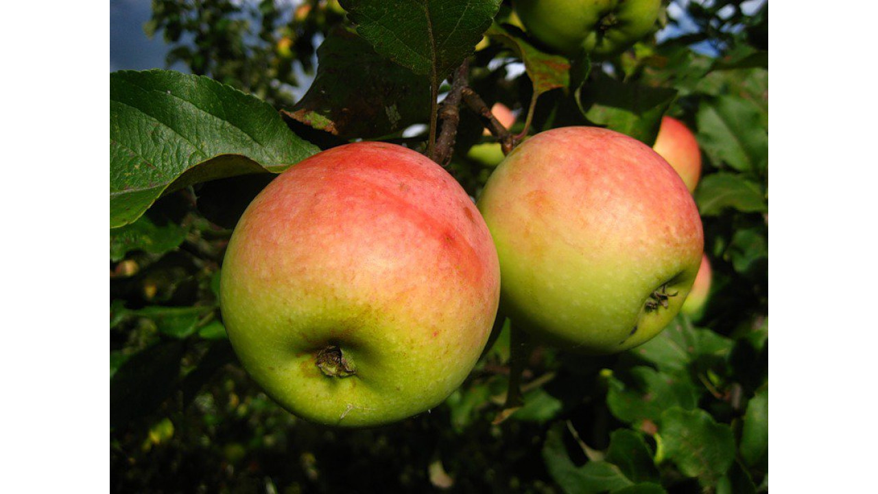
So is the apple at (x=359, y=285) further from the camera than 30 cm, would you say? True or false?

False

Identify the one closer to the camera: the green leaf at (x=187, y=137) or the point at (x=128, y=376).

green leaf at (x=187, y=137)

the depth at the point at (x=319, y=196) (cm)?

17.6

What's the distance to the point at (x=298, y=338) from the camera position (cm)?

17.3

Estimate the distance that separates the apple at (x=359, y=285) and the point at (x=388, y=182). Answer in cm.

2.9

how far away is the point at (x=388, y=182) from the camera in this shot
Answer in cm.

18.1

